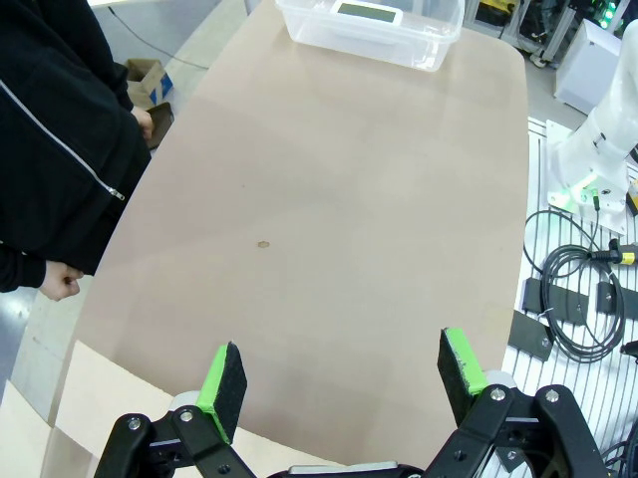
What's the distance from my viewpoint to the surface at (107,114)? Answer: 20.1 inches, roughly.
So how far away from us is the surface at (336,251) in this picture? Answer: Somewhere near 19.0 inches.
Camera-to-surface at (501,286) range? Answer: The surface at (501,286) sits about 17.8 inches away.
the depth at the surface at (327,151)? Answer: The surface at (327,151) sits about 21.1 inches away.
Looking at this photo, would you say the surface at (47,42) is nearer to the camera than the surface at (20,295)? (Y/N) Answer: Y
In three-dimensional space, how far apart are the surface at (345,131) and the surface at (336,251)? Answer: Around 7.8 inches.
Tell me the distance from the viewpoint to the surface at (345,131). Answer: The camera is 21.5 inches from the surface at (345,131).
